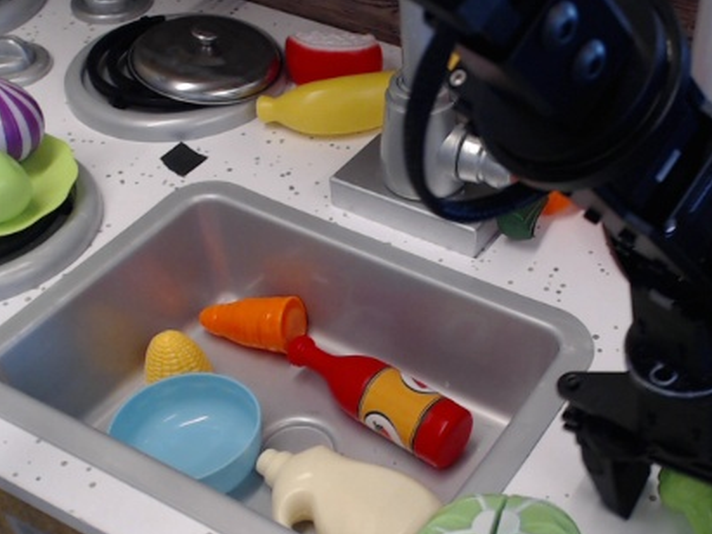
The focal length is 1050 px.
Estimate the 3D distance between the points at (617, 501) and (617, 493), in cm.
0.6
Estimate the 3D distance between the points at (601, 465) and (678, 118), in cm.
20.8
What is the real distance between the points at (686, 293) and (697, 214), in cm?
5.6
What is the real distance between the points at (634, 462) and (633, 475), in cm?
0.8
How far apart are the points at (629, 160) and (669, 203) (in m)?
0.045
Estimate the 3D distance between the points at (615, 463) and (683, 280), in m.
0.112
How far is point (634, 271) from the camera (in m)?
0.323
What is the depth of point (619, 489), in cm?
42.3
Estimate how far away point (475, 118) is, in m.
0.252
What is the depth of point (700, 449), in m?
0.365
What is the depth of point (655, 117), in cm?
21.5
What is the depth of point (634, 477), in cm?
43.8
